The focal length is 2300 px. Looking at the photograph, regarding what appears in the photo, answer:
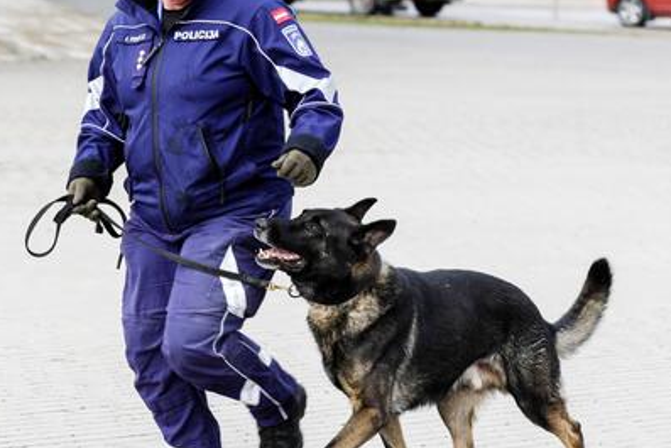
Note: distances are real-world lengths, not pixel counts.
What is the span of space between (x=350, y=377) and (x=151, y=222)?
729mm

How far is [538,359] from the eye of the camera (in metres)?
6.55

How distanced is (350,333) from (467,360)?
0.44 m

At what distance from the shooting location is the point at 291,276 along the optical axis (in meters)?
6.03

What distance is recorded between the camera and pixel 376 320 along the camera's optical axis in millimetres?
6156

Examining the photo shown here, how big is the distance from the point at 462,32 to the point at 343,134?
56.2 ft

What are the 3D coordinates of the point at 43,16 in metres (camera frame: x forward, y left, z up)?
(25.80, 3.29, 2.34)

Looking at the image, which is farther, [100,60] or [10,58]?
[10,58]

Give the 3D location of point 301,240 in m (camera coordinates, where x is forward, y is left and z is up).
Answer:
(5.94, 0.09, -0.04)

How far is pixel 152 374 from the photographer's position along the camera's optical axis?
638cm

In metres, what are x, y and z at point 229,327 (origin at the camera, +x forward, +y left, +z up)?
(6.22, 0.29, -0.28)

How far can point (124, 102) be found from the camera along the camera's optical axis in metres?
6.36

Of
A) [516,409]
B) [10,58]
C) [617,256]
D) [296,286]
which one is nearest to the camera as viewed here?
[296,286]

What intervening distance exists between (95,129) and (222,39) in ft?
1.77

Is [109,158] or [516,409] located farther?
[516,409]

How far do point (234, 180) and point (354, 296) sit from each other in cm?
47

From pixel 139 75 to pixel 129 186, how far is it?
1.23 ft

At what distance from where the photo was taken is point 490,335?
647 cm

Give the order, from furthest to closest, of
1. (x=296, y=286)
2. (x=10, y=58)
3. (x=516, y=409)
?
(x=10, y=58)
(x=516, y=409)
(x=296, y=286)

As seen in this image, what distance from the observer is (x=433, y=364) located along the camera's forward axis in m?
6.30

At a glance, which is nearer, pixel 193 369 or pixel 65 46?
pixel 193 369

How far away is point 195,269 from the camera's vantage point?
20.4 feet

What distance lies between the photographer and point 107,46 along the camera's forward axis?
6.40 m
